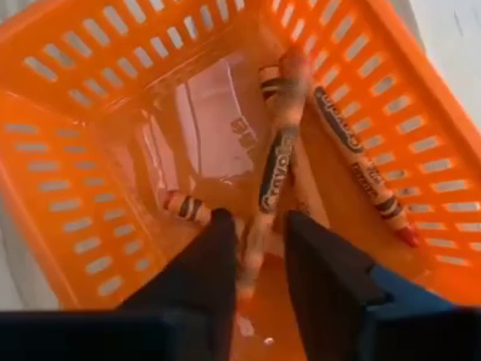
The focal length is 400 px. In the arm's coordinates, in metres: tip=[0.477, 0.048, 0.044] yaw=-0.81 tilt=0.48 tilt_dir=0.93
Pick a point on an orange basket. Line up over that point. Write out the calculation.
Orange basket: at (102, 92)
Spot straight below the gripper: (266, 222)
Offset right in the picture ≈ -0.062 m
Offset up in the picture ≈ 0.049 m
Picture right, in the arm's axes = (cos(yaw), sin(yaw)) = (cos(-0.81), sin(-0.81)) = (0.689, -0.724)
Picture up, in the arm's axes = (-sin(yaw), cos(yaw)) = (0.724, 0.689)
Move = offset right · picture right + offset up · picture up = -0.062 · (0.689, -0.724) + 0.049 · (0.724, 0.689) = (-0.007, 0.079) m
New position = tip + move = (0.477, 0.048) + (-0.007, 0.079) = (0.470, 0.127) m
Distance to move = √((-0.007)² + 0.079²) = 0.079 m
Already lined up (within 0.02 m)? 0.079 ≥ 0.02, so no
